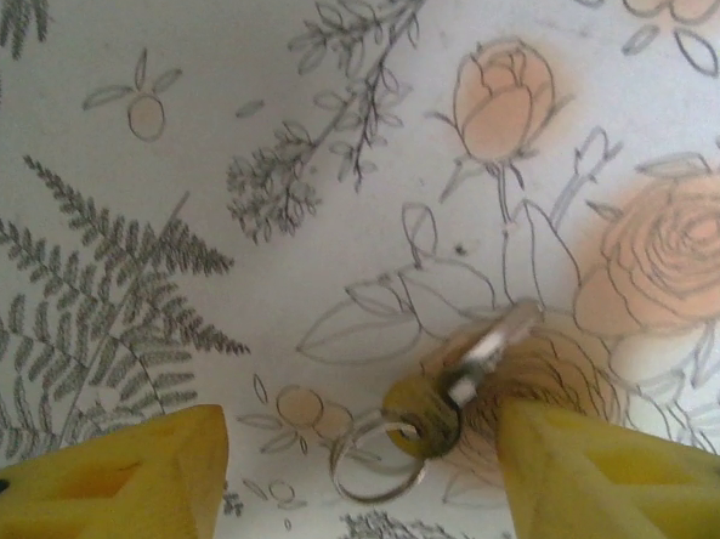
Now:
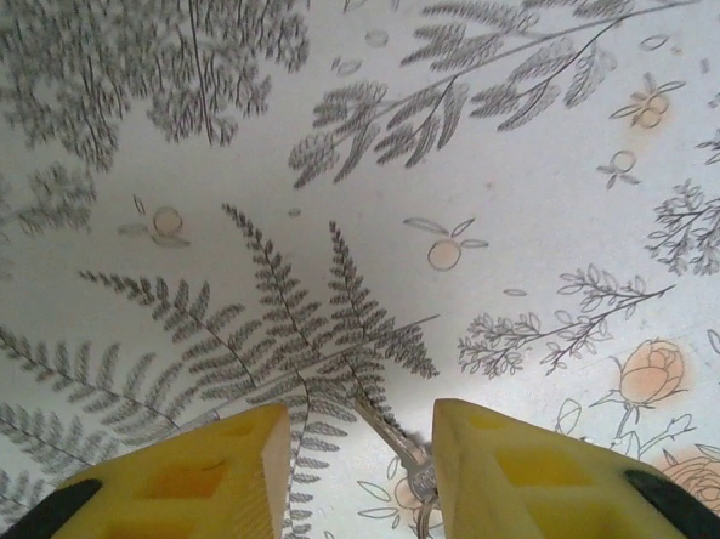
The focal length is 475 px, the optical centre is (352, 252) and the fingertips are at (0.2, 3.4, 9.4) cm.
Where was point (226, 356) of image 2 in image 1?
[45, 350]
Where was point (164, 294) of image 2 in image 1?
out of view
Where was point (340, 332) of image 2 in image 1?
[113, 270]
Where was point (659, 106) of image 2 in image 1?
out of view
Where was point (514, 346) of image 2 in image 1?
[293, 178]
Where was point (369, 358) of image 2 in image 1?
[157, 283]
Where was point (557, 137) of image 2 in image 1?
out of view
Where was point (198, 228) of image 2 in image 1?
out of view
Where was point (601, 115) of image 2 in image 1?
out of view
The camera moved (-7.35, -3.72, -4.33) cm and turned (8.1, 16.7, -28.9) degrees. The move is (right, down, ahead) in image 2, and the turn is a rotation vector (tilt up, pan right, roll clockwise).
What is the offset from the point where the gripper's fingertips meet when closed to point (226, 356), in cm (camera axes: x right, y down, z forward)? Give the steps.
Same point in image 1: (45, 350)
Lens distortion: small
Corrected for the turn = (45, 350) rotated by (-8.1, -16.7, 28.9) degrees = (-243, 202)
Disparity in x = -243 − 226 = -469 px
Pixels from centre = -243 − 352 = -595 px
Depth = (focal length × move right − pixels from centre × move ahead) / disparity = (475 × (-7.35) − (-595) × (-4.33)) / (-469) = (-3491.25 − 2576.35) / (-469) = -6067.6 / (-469) = 12.9 cm
Right of the camera = (x − centre x) × depth / focal length = (226 − 352) × 12.9 / 475 = -3.4 cm
Down from the camera = (y − centre y) × depth / focal length = (356 − 252) × 12.9 / 475 = 2.8 cm
From the fingertips = (right, down, depth) − fingertips = (-3.4, 2.8, 12.9) − (0.2, 3.4, 9.4) = (-3.6, -0.6, 3.5) cm
If I closed now, would that point be between the fingertips? no
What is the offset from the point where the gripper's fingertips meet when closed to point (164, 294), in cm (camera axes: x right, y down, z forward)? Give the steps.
Same point in image 1: out of view, so can't triangulate
Depth by eye ≈ 12.6 cm
Right of the camera = (x − centre x) × depth / focal length = (164 − 352) × 12.6 / 475 = -5.0 cm
Down from the camera = (y − centre y) × depth / focal length = (294 − 252) × 12.6 / 475 = 1.1 cm
From the fingertips = (right, down, depth) − fingertips = (-5.0, 1.1, 12.6) − (0.2, 3.4, 9.4) = (-5.2, -2.3, 3.2) cm
If I closed now, would that point be between the fingertips? no
